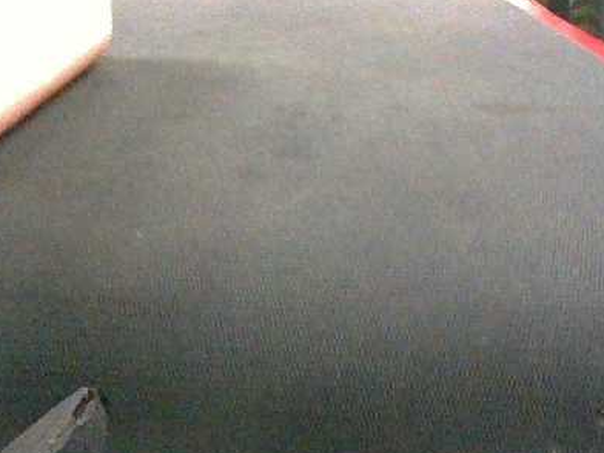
Q1. From the camera, how far is point 410,421?
A. 18.9 centimeters
B. 40.2 centimeters
A1. A

Q2. Point 506,238 is how far from the camera?
A. 12.7 centimeters
B. 22.9 centimeters
A2. B

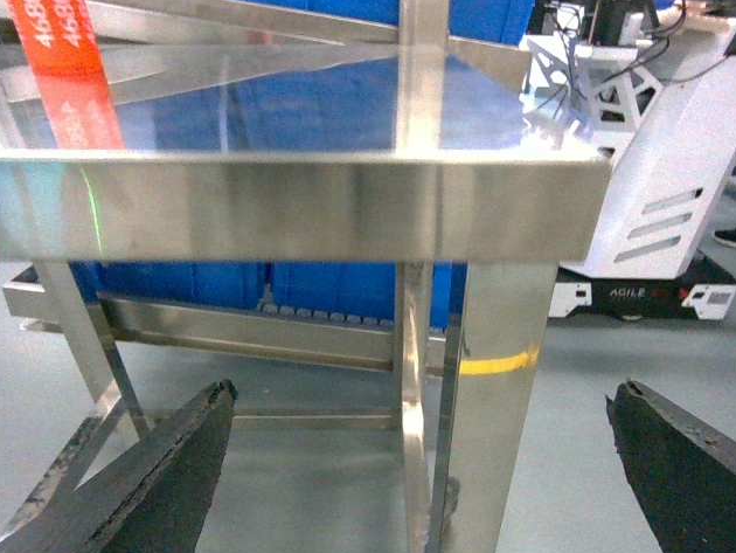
Q3. From the camera, how far is point 408,483?
A. 74.2 centimeters
B. 34.6 centimeters
A3. A

Q4. Point 474,322 is how far from the camera?
A. 34.0 centimeters
B. 55.5 centimeters
C. 12.8 centimeters
D. 20.9 centimeters
A4. D

